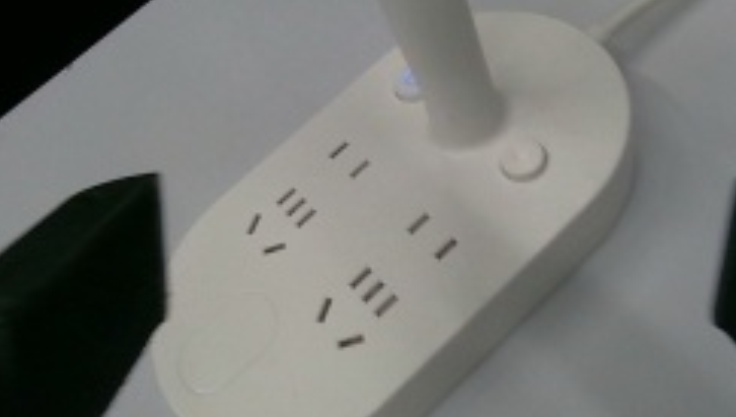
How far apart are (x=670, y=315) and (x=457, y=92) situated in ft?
0.30

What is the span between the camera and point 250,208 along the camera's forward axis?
0.763 feet

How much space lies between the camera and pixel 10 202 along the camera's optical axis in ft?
1.08

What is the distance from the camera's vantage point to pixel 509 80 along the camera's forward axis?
220mm

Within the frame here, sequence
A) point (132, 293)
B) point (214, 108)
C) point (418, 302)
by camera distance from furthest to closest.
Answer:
point (214, 108), point (418, 302), point (132, 293)

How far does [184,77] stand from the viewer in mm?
332

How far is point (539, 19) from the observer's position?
9.02 inches

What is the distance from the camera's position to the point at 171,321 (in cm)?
22.1

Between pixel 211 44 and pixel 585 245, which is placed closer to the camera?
pixel 585 245

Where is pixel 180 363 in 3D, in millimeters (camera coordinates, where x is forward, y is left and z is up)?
(212, 59, -48)

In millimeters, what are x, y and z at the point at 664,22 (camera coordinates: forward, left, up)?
(247, -114, 71)

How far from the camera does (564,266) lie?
0.672 feet

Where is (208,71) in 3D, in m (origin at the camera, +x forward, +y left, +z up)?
(0.327, 0.080, 0.069)

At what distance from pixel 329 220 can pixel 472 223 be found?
0.156ft

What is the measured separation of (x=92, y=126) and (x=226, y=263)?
15.9 cm

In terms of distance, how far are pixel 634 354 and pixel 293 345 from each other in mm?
99

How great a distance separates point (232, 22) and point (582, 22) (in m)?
0.18

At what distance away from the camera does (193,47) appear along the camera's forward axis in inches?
13.46

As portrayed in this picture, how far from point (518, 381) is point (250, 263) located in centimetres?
9.2

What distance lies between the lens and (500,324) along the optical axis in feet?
0.66

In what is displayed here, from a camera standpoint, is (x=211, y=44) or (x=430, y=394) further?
(x=211, y=44)

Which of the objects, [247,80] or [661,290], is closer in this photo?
[661,290]

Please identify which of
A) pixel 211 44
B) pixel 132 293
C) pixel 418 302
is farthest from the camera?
pixel 211 44
